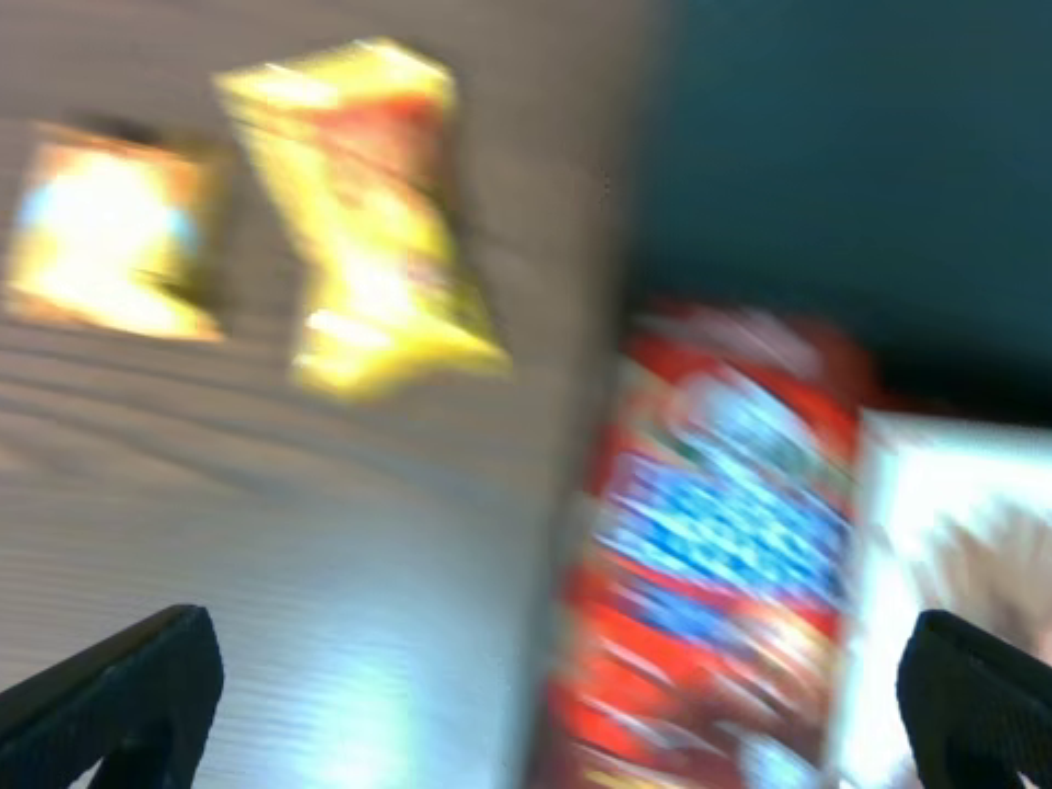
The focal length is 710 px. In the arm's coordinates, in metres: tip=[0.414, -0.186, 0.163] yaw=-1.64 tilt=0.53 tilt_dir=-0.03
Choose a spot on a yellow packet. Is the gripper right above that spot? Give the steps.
Yellow packet: at (121, 198)
Going straight down, the gripper lands at: (560, 521)
Offset right in the picture ~ -0.159 m
Offset up in the picture ~ 0.114 m
Picture right, in the arm's axes = (cos(yaw), sin(yaw)) = (cos(-1.64), sin(-1.64)) = (-0.069, -0.998)
Picture up, in the arm's axes = (-sin(yaw), cos(yaw)) = (0.998, -0.069)
Move = offset right * picture right + offset up * picture up = -0.159 * (-0.069, -0.998) + 0.114 * (0.998, -0.069) = (0.125, 0.151) m
New position = tip + move = (0.414, -0.186) + (0.125, 0.151) = (0.539, -0.035) m
Distance to move = sqrt(0.125**2 + 0.151**2) = 0.196 m
Lined up (within 0.02 m)? 0.196 >= 0.02, so no
